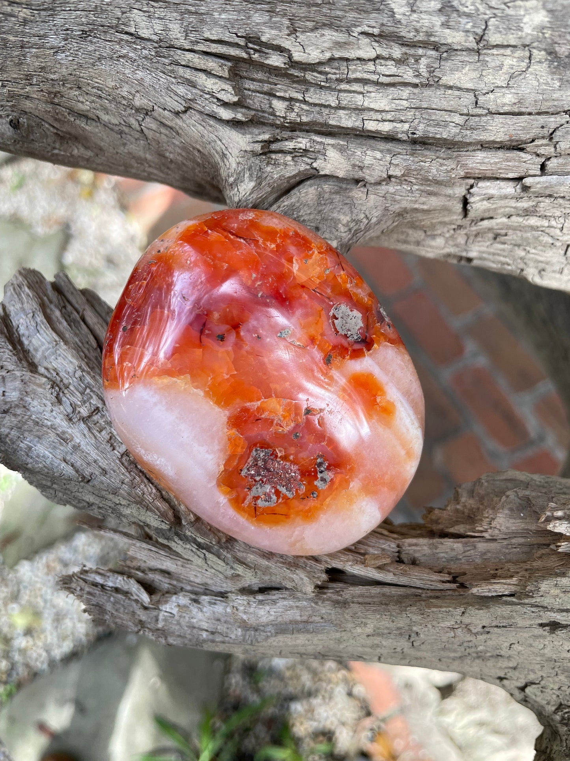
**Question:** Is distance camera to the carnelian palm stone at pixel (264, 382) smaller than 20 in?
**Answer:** Yes

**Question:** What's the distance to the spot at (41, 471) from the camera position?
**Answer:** 8.0 in

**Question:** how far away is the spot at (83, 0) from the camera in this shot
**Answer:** 7.6 in

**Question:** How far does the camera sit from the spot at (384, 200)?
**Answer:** 7.9 in

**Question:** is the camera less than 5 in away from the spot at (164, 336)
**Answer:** No

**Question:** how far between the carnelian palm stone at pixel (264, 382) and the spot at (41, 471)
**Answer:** 2.3 in

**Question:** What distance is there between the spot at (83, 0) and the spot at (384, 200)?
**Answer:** 2.9 in

